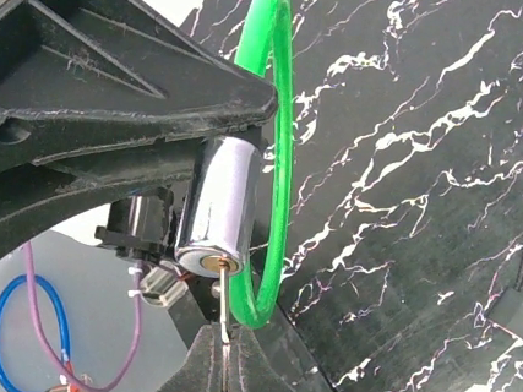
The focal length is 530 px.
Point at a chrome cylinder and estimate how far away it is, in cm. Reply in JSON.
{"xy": [217, 218], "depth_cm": 15.3}
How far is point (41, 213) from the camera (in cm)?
17.5
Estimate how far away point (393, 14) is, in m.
0.528
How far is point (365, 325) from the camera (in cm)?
49.4
